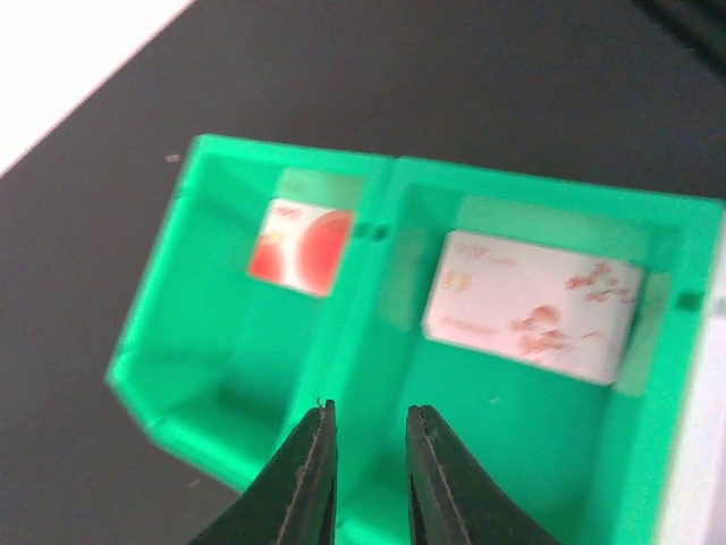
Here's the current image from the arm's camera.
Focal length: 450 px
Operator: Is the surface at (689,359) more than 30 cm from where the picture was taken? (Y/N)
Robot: N
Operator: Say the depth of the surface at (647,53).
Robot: about 24 cm
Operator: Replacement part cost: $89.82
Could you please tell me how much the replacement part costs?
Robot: $89.82
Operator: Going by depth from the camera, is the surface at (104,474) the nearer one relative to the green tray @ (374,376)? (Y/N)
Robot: N
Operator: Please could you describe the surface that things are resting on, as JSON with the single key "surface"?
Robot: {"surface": "dark, plain surface"}
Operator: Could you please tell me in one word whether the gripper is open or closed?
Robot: Open
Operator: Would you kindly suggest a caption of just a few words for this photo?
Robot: Green trays holding patterned cards
